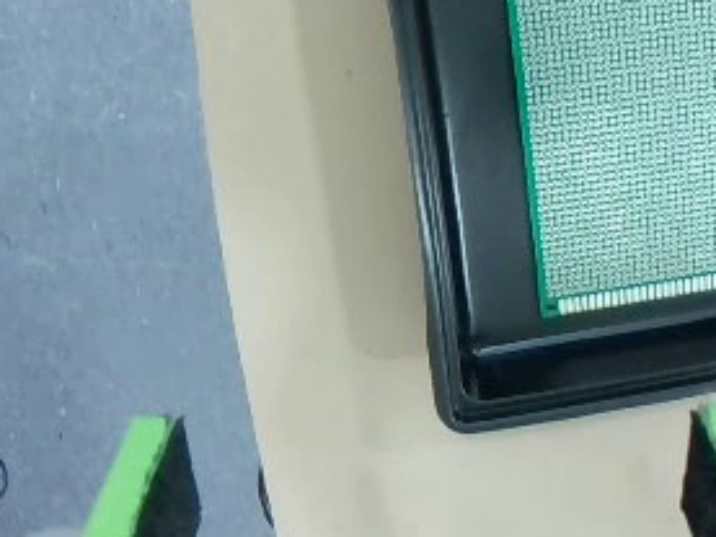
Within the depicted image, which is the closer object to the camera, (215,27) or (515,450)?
(215,27)

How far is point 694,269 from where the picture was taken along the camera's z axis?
29.9cm

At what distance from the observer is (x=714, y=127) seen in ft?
0.916

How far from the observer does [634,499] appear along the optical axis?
0.339 m

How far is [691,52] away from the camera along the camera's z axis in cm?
27.0

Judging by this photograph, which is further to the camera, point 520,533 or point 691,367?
point 520,533

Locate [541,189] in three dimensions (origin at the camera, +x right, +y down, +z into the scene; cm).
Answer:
(5.8, -2.4, 28.9)

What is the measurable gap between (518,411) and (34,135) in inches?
41.87

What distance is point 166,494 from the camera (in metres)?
0.134

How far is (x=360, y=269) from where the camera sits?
303 mm

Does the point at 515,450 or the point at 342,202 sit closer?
the point at 342,202

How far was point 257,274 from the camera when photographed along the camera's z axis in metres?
0.306

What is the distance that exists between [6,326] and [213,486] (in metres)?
0.398

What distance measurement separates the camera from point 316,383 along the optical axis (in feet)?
1.052

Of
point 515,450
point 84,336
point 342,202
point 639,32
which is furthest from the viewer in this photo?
point 84,336

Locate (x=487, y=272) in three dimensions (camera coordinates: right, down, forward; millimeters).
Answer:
(42, 2, 299)

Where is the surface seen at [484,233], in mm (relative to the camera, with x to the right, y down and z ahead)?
(40, -11, 294)

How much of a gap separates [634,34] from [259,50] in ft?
0.378

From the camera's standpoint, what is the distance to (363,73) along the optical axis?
0.911ft

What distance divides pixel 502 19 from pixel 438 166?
0.165ft

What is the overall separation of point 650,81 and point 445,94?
2.53 inches

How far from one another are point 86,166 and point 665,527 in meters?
1.031

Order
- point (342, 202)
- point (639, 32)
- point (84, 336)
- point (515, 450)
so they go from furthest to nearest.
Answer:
point (84, 336), point (515, 450), point (342, 202), point (639, 32)
